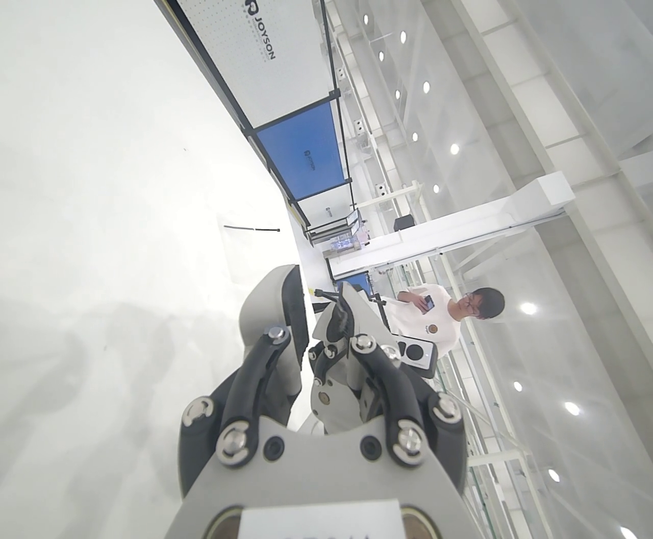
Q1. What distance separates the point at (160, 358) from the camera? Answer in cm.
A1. The point at (160, 358) sits about 16.0 cm away.

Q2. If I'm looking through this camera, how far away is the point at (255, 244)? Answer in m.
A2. Estimated at 0.393 m.

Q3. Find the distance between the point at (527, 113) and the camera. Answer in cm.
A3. Its depth is about 283.2 cm.

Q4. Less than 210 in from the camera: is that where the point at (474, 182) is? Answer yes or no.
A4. Yes.

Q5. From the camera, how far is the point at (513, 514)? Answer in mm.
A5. Roughly 3968 mm.

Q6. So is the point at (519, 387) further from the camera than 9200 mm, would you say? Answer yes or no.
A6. No.

